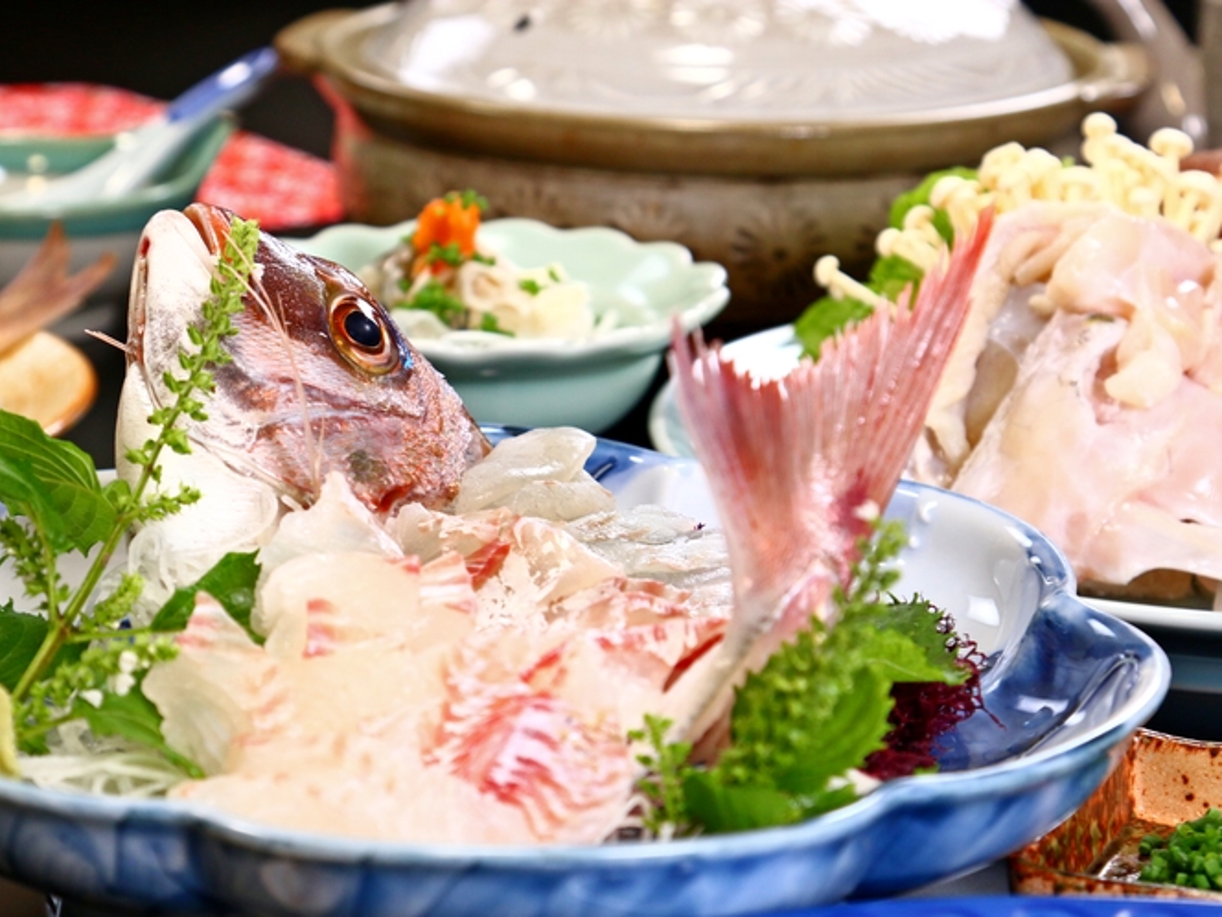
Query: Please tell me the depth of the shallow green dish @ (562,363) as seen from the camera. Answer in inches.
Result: 29.8 in, roughly.
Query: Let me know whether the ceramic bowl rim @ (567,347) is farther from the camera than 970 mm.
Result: nope
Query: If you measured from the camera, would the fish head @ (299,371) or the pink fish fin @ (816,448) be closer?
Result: Going with the pink fish fin.
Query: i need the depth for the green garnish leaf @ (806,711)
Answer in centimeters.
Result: That's 43.9 cm.
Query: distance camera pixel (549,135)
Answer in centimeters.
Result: 92.0 cm from the camera.
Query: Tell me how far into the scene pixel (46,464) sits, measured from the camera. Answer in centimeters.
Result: The camera is 52.6 cm from pixel (46,464).
